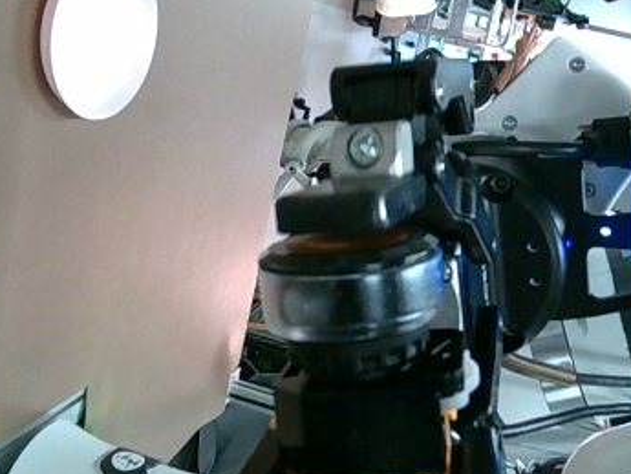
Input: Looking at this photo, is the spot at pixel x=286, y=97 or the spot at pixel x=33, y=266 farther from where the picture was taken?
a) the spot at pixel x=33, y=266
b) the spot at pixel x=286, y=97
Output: b
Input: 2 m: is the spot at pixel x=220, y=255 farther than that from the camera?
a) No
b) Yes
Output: a
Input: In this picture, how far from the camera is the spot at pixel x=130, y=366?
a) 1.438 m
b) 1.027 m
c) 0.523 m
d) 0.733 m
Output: b
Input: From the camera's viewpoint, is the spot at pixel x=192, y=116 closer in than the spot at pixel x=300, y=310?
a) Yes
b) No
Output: b
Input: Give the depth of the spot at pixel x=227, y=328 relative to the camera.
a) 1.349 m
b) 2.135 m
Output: a
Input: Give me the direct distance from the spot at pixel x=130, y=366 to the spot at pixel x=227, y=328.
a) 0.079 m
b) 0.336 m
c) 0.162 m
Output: b
